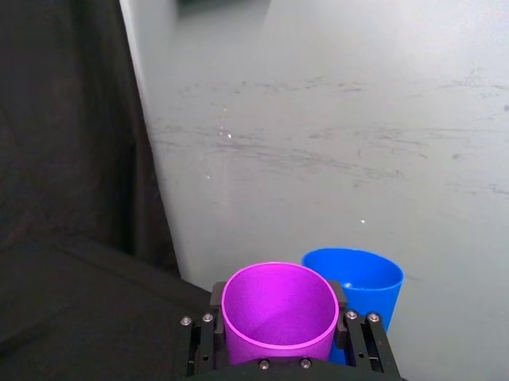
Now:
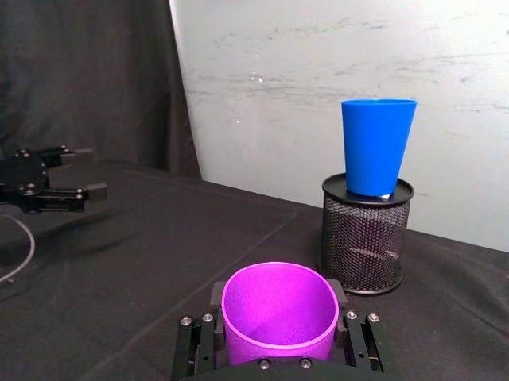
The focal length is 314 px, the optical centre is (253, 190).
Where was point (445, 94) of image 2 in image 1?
[435, 171]
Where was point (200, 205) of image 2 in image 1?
[141, 318]
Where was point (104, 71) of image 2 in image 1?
[52, 129]
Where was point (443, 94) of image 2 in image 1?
[432, 170]
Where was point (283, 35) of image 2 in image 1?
[251, 90]
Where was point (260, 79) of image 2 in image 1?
[229, 135]
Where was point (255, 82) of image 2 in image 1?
[224, 138]
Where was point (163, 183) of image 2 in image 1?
[108, 274]
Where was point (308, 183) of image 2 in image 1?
[286, 251]
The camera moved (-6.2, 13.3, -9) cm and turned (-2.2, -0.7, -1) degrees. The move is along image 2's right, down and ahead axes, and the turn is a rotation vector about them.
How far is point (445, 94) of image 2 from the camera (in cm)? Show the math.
Match in image 1: (435, 171)
Lens distortion: small
With the camera's turn undone = (435, 171) rotated by (2.2, 0.7, 1) degrees = (441, 162)
Parallax in y = 162 − 94 = 68 px
Pixels from centre = 162 − 190 = -28 px
Depth = (focal length × move down − pixels from centre × move ahead) / parallax = (314 × 13.3 − (-28) × (-9)) / 68 = (4176.2 − 252) / 68 = 3924.2 / 68 = 57.7 cm
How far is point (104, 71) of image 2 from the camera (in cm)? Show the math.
Match in image 1: (52, 129)
Lens distortion: small
With the camera's turn undone = (52, 129) rotated by (2.2, 0.7, 1) degrees = (57, 113)
Parallax in x = 57 − 104 = -47 px
Pixels from centre = 57 − 253 = -196 px
Depth = (focal length × move right − pixels from centre × move ahead) / parallax = (314 × (-6.2) − (-196) × (-9)) / (-47) = (-1946.8 − 1764) / (-47) = -3710.8 / (-47) = 79.0 cm
